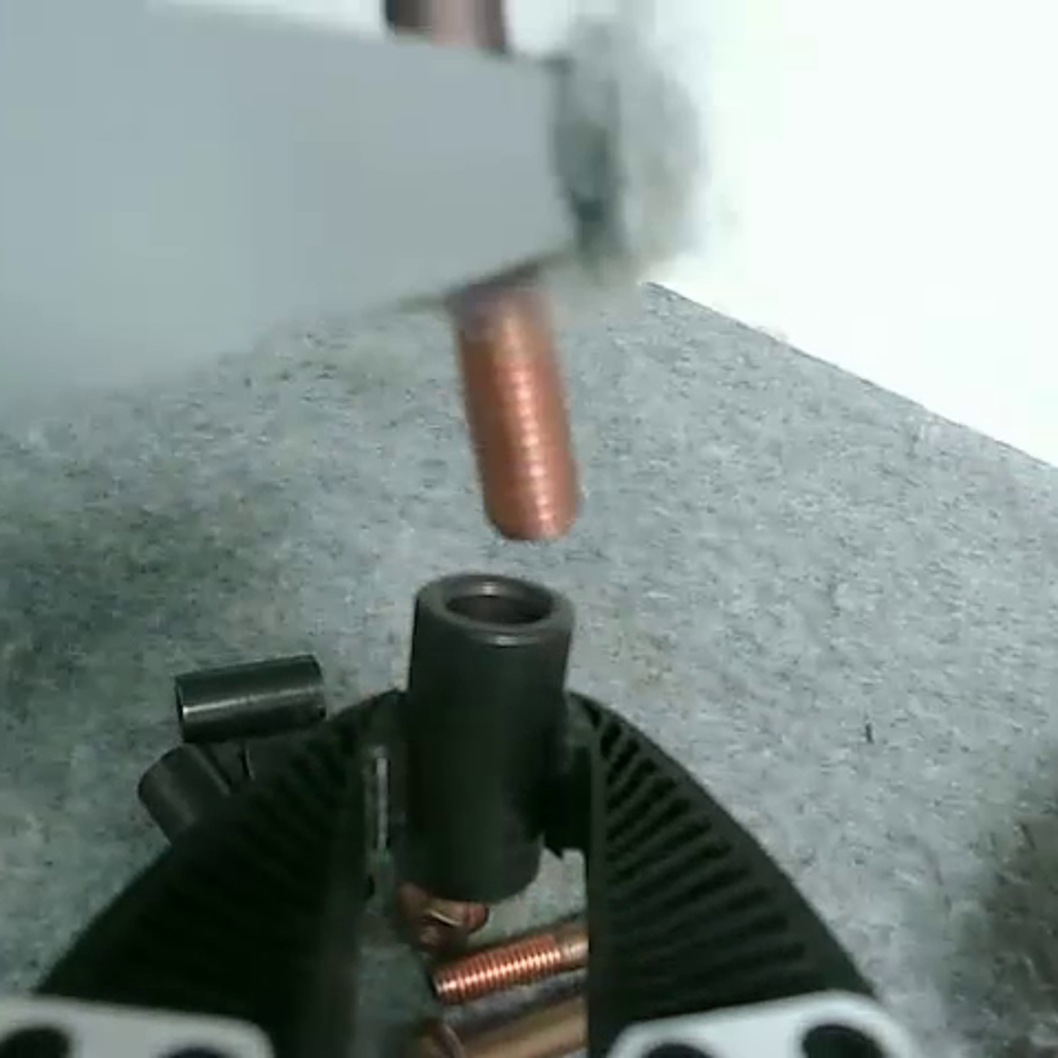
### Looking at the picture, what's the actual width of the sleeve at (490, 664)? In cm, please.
~1.9 cm

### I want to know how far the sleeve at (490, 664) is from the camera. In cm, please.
~11.3 cm

